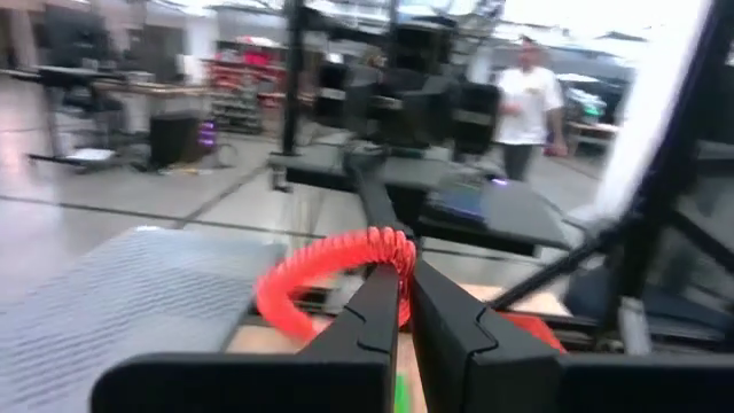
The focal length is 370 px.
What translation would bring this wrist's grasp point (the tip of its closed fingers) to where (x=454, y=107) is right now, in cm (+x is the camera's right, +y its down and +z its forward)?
(6.8, -11.4, 23.2)

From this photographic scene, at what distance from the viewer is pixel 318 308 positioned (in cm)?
59.1

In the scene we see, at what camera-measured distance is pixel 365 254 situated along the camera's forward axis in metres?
0.111

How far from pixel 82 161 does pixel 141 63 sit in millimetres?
1443

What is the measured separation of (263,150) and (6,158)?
2613 mm

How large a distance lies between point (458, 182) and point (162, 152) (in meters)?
3.696

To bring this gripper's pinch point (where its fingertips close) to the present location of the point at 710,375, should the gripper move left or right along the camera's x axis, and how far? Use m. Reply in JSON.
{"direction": "right", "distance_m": 0.023}

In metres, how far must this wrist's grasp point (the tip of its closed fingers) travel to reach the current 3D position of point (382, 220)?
0.423

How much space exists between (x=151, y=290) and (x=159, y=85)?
5047 millimetres

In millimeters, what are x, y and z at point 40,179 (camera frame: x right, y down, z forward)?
(-3012, -282, 3354)

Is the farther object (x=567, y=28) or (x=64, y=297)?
(x=567, y=28)

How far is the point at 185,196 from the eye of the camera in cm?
333.7

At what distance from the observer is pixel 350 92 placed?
12.61 inches

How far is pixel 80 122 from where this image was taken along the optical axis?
4037 mm

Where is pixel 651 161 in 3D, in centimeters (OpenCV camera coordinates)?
(37.3, -6.5, 48.7)

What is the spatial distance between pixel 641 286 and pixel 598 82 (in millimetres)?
4911

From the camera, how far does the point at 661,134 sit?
477 millimetres

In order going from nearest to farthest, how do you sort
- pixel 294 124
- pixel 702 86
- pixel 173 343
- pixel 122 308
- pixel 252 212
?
1. pixel 173 343
2. pixel 122 308
3. pixel 702 86
4. pixel 294 124
5. pixel 252 212

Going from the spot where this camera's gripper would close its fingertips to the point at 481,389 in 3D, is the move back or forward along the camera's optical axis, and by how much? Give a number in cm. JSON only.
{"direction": "back", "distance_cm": 5.4}

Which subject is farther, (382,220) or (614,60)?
(614,60)

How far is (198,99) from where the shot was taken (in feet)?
16.299

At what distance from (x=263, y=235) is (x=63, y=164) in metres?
2.620

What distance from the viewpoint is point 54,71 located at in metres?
3.612

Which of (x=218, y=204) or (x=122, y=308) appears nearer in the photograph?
(x=122, y=308)

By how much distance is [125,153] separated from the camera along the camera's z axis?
13.177ft

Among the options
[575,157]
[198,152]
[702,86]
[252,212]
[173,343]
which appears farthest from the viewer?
[575,157]

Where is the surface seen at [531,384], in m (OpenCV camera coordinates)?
(0.019, 0.020, 0.042)
